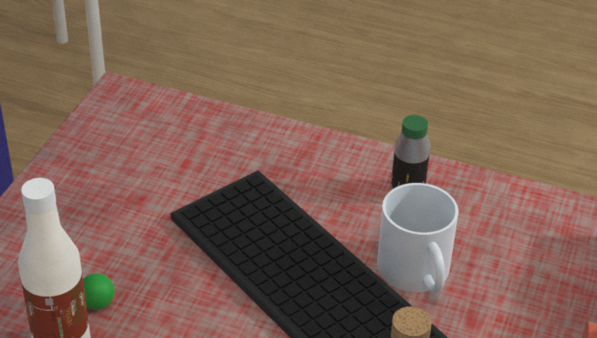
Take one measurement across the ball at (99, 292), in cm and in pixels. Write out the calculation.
Real size ≈ 3.8 cm
Edges: (97, 273), (101, 308)
Size in pixels = √((101 − 97)² + (308 − 273)²) = 35 px
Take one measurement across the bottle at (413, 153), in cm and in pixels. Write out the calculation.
Real size ≈ 4.2 cm
Edges: (394, 152), (429, 155)
Size in pixels = √((429 − 394)² + (155 − 152)²) = 35 px
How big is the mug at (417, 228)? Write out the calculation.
Real size ≈ 12.2 cm
Edges: (408, 291), (424, 184)
Size in pixels = √((424 − 408)² + (291 − 184)²) = 108 px
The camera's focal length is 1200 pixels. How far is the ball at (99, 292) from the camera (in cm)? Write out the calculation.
Depth = focal length × real size ÷ size in pixels = 1200 × 3.8 ÷ 35 = 130.3 cm
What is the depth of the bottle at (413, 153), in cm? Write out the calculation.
Depth = focal length × real size ÷ size in pixels = 1200 × 4.2 ÷ 35 = 144.0 cm
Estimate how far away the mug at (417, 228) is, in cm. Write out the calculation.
Depth = focal length × real size ÷ size in pixels = 1200 × 12.2 ÷ 108 = 135.6 cm
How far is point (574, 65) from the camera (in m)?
3.023
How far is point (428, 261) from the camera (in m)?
1.325
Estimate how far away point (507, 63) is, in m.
3.023
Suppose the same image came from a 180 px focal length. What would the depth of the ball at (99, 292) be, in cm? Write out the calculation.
Depth = focal length × real size ÷ size in pixels = 180 × 3.8 ÷ 35 = 19.5 cm
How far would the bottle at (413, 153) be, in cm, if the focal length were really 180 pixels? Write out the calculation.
Depth = focal length × real size ÷ size in pixels = 180 × 4.2 ÷ 35 = 21.6 cm
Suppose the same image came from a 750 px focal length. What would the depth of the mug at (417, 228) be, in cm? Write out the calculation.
Depth = focal length × real size ÷ size in pixels = 750 × 12.2 ÷ 108 = 84.7 cm
